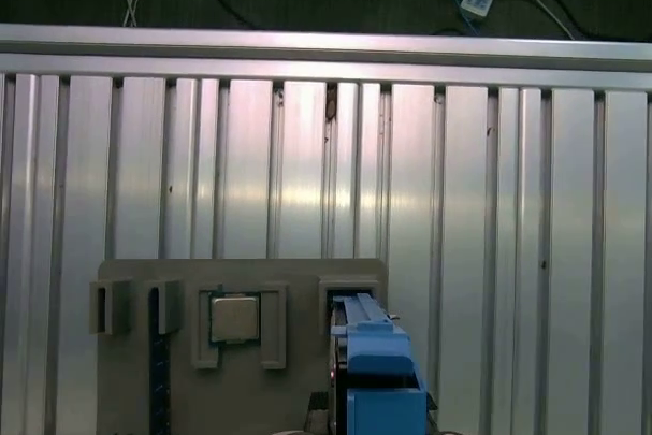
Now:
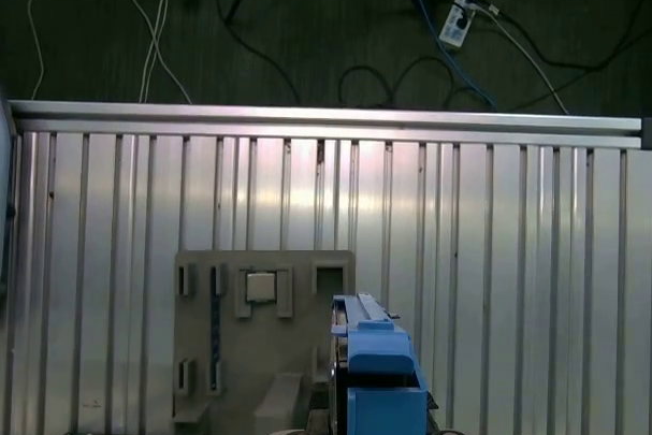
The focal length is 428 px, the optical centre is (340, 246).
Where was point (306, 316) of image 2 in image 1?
[309, 367]
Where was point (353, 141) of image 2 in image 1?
[384, 85]
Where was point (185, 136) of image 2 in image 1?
[115, 78]
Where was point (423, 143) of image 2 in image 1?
[494, 88]
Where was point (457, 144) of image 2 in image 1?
[547, 90]
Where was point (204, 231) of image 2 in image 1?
[146, 229]
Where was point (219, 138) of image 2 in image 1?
[170, 80]
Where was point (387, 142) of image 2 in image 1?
[437, 86]
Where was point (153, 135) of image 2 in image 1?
[64, 76]
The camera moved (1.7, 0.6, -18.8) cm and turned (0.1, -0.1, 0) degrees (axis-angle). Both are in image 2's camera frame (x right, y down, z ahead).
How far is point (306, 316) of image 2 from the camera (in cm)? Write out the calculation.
Same point in image 1: (309, 367)
Lens distortion: small
Corrected for the turn = (309, 367) rotated by (-0.1, 0.1, 0) degrees = (310, 368)
Disparity in y = 368 - 316 = 52 px
Pixels from centre = 368 - 246 = 122 px
Depth = (focal length * move down - pixels from centre * move ahead) / disparity = (428 * 0.6 - 122 * (-18.8)) / 52 = (256.8 - (-2293.6)) / 52 = 2550.4 / 52 = 49.0 cm
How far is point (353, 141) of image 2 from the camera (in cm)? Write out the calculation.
Same point in image 1: (384, 85)
Lens distortion: small
Corrected for the turn = (384, 85) rotated by (-0.1, 0.1, 0) degrees = (385, 86)
Disparity in y = 86 - 141 = -55 px
Pixels from centre = 86 - 246 = -160 px
Depth = (focal length * move down - pixels from centre * move ahead) / disparity = (428 * 0.6 - (-160) * (-18.8)) / (-55) = (256.8 - 3008) / (-55) = -2751.2 / (-55) = 50.0 cm
